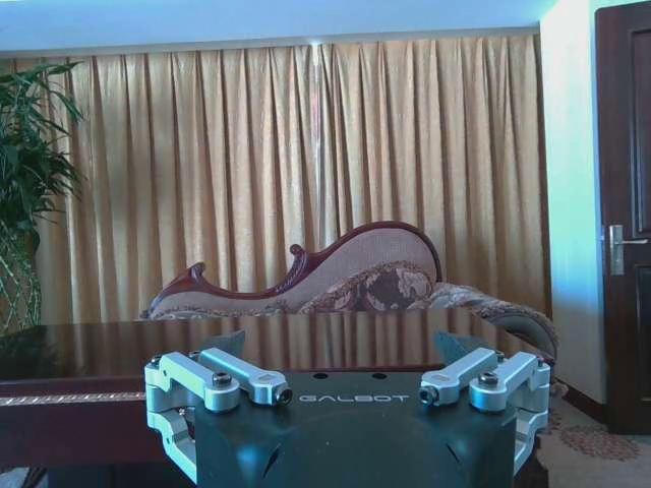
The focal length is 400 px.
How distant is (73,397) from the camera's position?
646 mm

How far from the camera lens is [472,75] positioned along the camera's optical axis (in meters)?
2.795

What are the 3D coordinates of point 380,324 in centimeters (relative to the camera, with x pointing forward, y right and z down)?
(92.2, 13.9, 18.1)

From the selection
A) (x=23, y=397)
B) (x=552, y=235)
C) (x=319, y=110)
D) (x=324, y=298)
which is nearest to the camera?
(x=23, y=397)

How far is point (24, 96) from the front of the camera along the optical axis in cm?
215.0

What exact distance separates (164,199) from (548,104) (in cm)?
253.7

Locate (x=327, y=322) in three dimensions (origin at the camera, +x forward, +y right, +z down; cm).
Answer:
(96.5, 1.5, 18.5)

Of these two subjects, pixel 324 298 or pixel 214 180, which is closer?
pixel 324 298

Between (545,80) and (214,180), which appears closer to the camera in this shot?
(545,80)

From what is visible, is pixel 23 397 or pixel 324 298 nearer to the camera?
pixel 23 397

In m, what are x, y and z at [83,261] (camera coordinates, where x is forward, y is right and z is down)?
(2.780, -1.668, 0.107)

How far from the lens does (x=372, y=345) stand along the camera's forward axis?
2.508 feet

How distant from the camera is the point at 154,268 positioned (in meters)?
2.815

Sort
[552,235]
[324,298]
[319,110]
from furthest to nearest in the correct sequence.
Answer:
[319,110] > [552,235] > [324,298]

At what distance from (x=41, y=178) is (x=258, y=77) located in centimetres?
149.1

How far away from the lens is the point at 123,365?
71.5 centimetres

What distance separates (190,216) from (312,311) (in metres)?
1.320

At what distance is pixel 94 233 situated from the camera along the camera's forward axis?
2.778 m

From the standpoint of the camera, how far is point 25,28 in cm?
222.4

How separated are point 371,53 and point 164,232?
1.933 meters

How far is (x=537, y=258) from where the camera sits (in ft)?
9.150

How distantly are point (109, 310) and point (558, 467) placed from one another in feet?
9.049

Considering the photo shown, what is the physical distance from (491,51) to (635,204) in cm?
155.2
